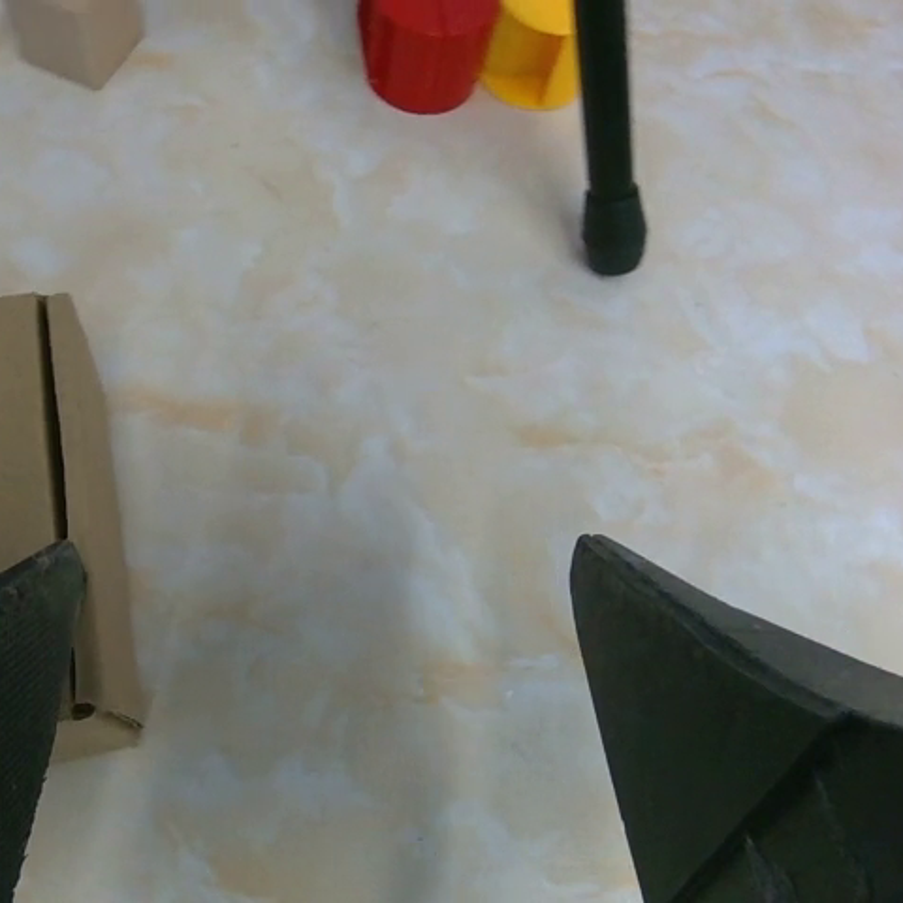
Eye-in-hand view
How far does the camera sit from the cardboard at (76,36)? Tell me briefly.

Its depth is about 26.2 centimeters.

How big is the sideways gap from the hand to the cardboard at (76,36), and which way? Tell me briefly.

8.3 centimeters to the left to line up with the cardboard at (76,36).

